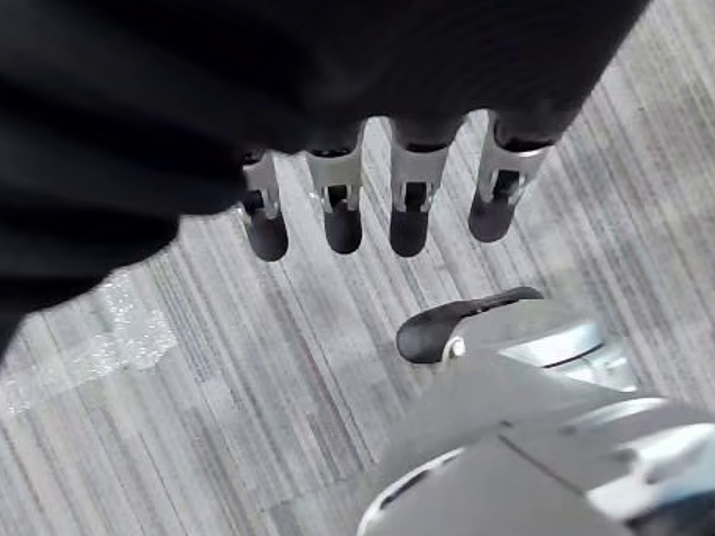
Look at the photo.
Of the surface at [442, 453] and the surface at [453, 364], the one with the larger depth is the surface at [453, 364].
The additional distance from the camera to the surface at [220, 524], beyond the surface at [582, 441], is 538 millimeters.
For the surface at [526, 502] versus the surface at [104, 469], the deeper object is the surface at [104, 469].
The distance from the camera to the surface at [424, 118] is 87 millimeters.
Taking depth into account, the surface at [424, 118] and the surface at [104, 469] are 784 millimeters apart.
